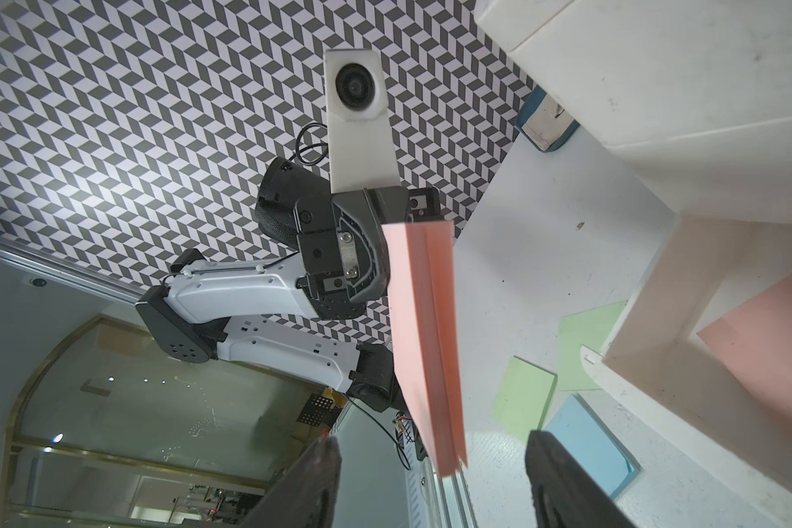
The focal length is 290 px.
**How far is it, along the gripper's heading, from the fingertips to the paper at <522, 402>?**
roughly 6.9 inches

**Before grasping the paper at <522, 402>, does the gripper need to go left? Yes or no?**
no

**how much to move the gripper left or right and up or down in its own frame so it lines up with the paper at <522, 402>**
right 4.9 inches, down 7.1 inches

